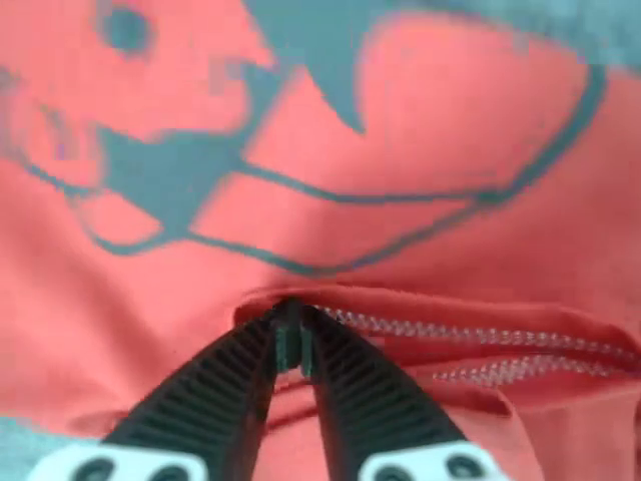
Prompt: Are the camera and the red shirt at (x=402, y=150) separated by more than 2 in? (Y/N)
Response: Y

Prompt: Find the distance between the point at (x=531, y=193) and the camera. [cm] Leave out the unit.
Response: 10.3

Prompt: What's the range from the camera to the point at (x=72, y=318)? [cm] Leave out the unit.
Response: 12.3

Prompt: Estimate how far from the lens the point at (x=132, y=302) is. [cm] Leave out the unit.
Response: 12.5

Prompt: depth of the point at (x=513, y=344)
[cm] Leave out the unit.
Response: 12.5

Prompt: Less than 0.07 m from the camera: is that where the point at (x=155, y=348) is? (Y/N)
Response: N

